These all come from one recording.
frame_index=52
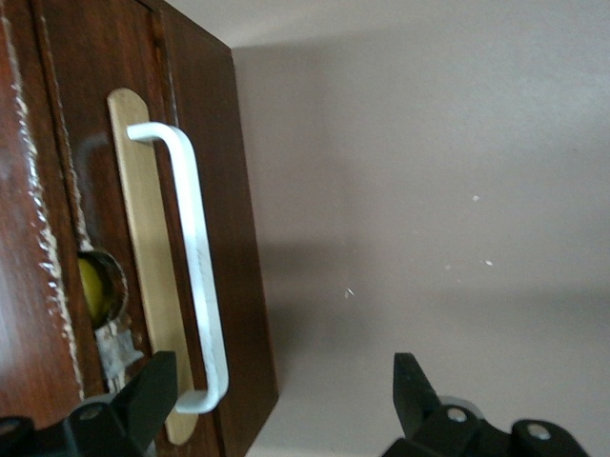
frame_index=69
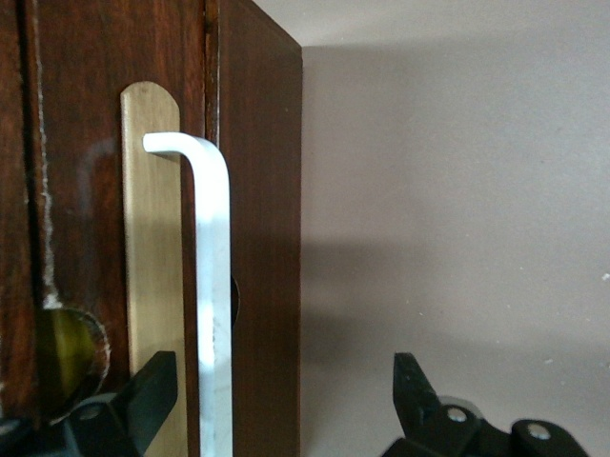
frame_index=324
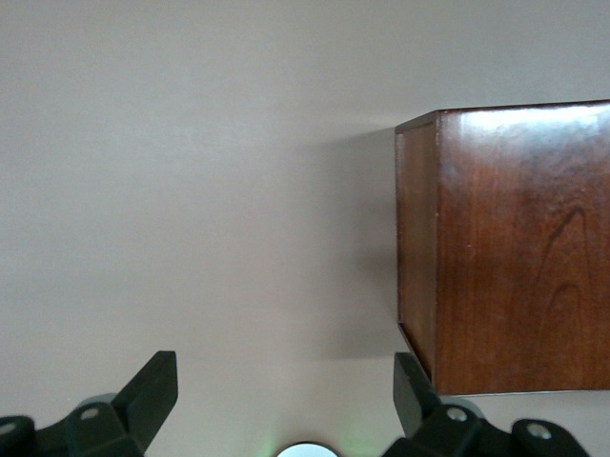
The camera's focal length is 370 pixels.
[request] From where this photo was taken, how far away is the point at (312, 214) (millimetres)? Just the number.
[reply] 631
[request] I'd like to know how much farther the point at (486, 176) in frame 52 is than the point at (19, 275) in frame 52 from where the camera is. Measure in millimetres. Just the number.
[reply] 138
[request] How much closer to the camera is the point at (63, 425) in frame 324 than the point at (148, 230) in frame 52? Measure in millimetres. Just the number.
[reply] 100
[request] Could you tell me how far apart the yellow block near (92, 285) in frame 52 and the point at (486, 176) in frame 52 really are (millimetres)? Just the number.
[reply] 285
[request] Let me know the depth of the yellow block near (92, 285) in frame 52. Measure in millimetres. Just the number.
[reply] 173
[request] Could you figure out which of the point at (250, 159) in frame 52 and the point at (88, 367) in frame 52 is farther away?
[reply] point at (250, 159) in frame 52
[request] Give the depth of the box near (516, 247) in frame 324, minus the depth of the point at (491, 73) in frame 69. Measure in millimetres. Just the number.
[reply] 187
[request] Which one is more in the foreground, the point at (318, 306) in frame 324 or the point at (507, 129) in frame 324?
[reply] point at (507, 129) in frame 324
